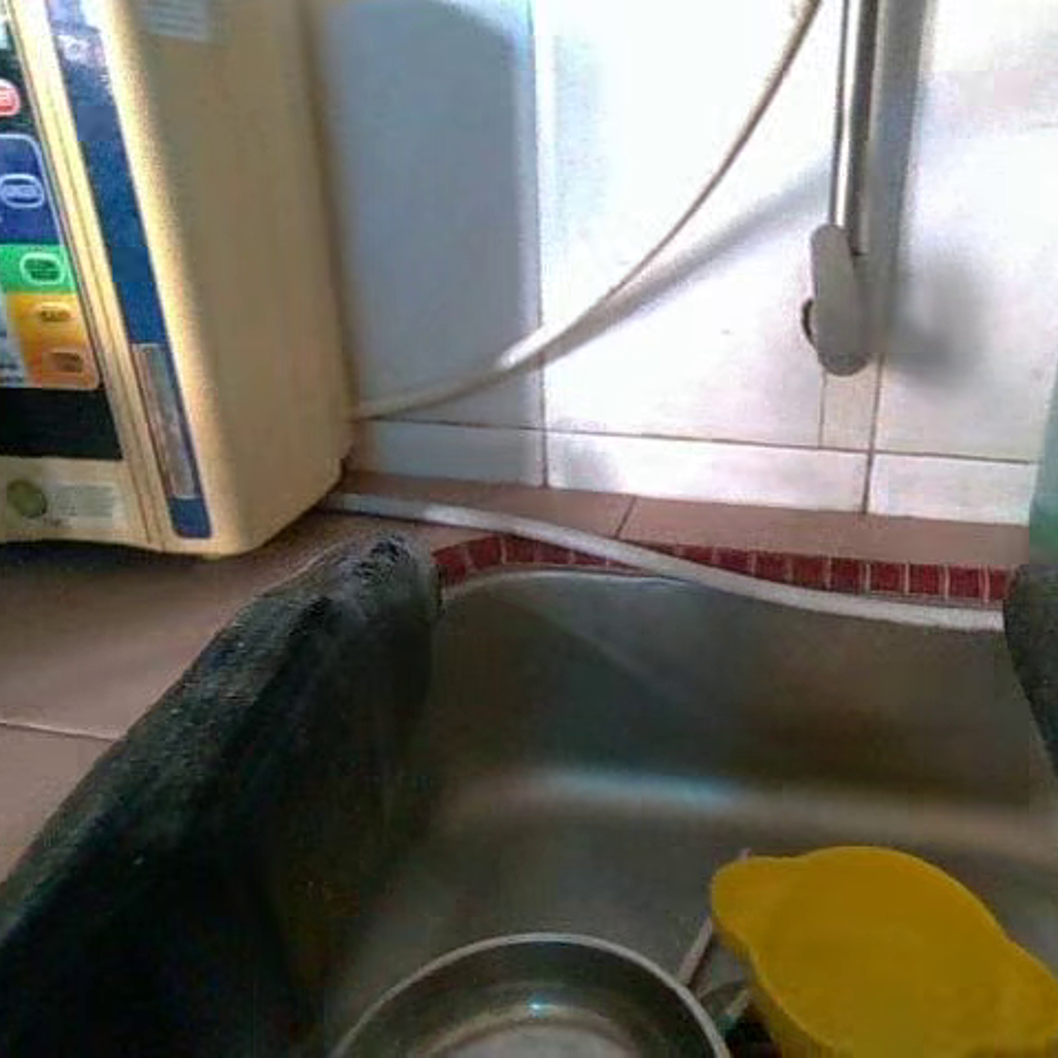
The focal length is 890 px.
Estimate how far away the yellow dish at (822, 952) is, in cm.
37.2
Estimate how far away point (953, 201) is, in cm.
43.5
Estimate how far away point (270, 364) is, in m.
0.40
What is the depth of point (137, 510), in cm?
39.0
